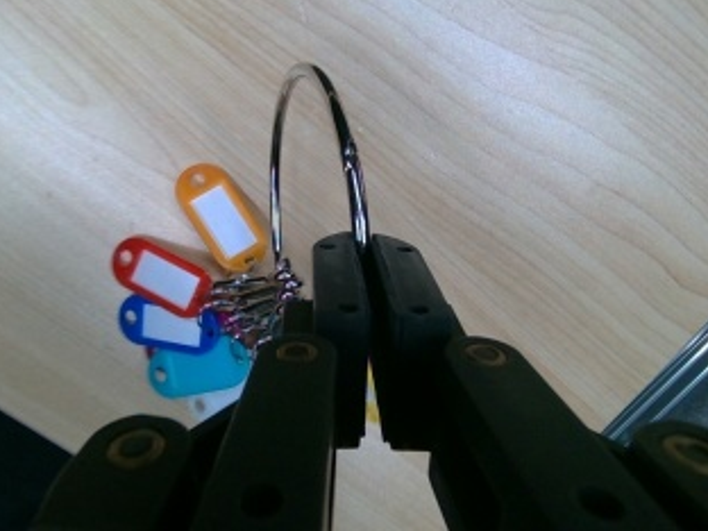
[request] In a mirror-image copy of this picture, where would the orange tag at column 209, row 196 be relative to the wood grain: right or left?
[reply] Right.
[request] Working right-to-left across the frame, which of the wood grain and the orange tag at column 209, row 196 gets handled last, the orange tag at column 209, row 196 or the wood grain?
[reply] The orange tag.
[request] If this photo were rotated 180 degrees, which would then sit nearer the top edge, the orange tag at column 209, row 196 or the wood grain?
[reply] The orange tag.
